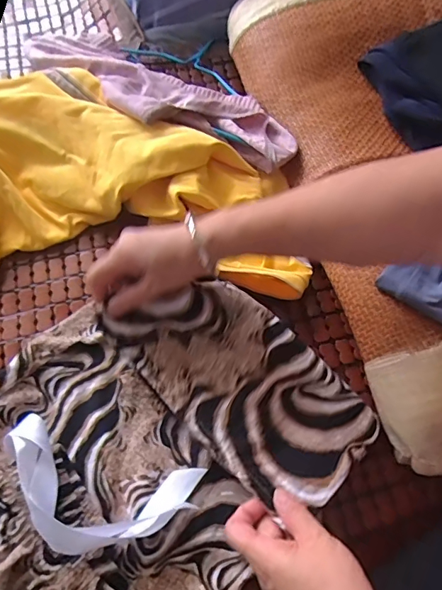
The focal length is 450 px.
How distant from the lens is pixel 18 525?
0.365m

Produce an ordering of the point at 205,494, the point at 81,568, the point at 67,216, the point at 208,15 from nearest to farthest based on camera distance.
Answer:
the point at 81,568
the point at 205,494
the point at 67,216
the point at 208,15

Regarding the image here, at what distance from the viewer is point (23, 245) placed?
50.5 cm

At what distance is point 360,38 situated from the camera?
0.570 m

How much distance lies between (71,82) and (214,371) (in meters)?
0.408

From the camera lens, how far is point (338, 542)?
0.325 m

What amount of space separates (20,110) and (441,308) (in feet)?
1.644

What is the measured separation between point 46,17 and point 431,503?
826mm

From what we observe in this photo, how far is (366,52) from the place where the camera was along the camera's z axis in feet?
1.820

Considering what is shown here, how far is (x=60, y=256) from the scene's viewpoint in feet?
1.691

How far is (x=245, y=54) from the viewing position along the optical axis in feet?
1.949

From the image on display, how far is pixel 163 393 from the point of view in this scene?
0.418m

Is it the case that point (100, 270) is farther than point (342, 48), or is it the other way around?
point (342, 48)

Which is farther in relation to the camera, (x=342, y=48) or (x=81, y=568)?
(x=342, y=48)

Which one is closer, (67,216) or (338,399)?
(338,399)

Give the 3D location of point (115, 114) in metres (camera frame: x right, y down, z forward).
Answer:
(-0.124, -0.212, 0.531)

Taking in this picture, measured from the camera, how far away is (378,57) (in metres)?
0.526

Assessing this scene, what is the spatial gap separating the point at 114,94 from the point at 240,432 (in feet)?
1.345

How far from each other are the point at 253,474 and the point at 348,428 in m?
0.105

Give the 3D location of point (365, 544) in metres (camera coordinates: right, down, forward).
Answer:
(0.127, 0.220, 0.399)

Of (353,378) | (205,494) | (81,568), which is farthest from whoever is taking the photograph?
(353,378)

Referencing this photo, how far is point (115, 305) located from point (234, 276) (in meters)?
0.134

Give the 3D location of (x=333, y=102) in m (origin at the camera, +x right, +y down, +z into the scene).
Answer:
(0.136, -0.231, 0.544)
